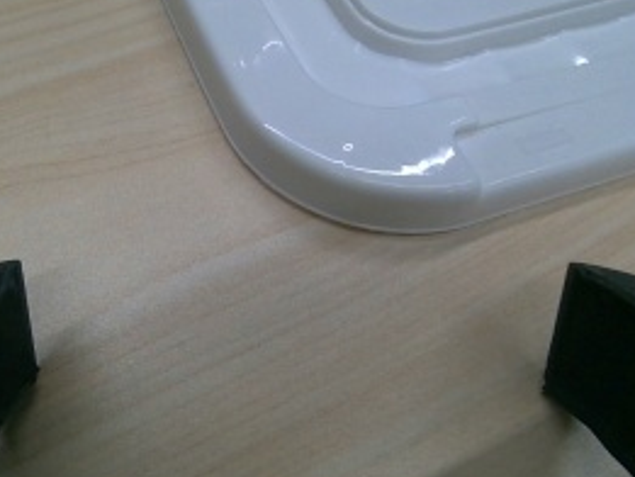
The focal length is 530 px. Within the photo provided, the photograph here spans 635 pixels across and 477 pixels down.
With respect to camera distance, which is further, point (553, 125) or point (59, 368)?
point (553, 125)

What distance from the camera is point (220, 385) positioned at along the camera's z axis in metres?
0.094

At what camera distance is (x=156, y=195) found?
0.111m

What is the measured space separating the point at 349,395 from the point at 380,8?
88mm

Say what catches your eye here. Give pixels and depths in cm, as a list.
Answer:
- white lid [409, 171]: 10.5 cm

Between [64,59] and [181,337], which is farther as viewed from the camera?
[64,59]

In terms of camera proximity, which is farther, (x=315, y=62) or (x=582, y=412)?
(x=315, y=62)

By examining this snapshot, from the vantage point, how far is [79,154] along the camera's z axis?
0.113 meters

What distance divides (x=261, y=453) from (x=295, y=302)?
2.9 cm

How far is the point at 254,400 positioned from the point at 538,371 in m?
0.053

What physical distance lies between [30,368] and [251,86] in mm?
70

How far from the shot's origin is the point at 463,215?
11.1cm

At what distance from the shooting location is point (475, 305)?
0.108 m

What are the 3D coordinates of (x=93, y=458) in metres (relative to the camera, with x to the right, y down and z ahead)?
(-0.038, 0.038, 0.085)

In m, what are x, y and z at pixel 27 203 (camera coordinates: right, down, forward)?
(-0.062, -0.008, 0.106)

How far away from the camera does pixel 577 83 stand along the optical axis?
0.413 feet

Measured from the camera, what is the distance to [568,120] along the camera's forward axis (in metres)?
0.120

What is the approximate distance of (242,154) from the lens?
115mm
